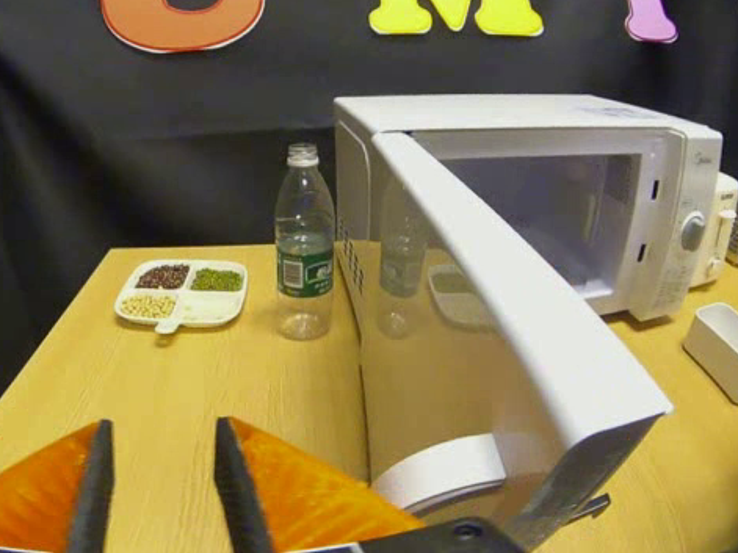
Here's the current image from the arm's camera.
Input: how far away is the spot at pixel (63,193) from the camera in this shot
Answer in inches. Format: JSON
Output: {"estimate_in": 26.3}
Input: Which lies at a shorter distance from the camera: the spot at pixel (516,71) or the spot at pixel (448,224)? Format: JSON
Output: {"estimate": "spot at pixel (448,224)"}
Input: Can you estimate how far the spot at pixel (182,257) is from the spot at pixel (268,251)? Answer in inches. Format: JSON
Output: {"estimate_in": 4.8}
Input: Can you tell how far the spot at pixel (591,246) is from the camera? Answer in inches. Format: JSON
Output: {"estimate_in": 21.5}
